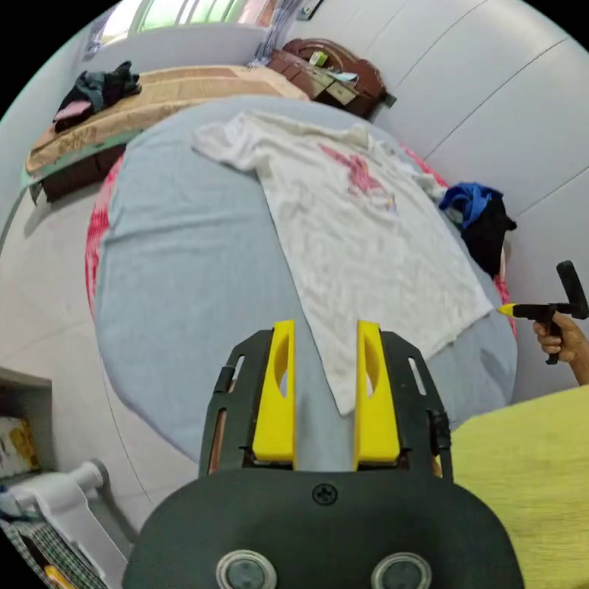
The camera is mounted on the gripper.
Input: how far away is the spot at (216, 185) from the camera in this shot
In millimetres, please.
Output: 414 millimetres
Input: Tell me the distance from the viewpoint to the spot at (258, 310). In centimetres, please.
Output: 32.2 centimetres
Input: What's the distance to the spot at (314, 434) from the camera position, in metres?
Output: 0.258 metres
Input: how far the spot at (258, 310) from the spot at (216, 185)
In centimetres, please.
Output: 29.2 centimetres
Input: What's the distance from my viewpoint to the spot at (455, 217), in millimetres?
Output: 750 millimetres
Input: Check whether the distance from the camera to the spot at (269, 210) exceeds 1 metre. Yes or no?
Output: no
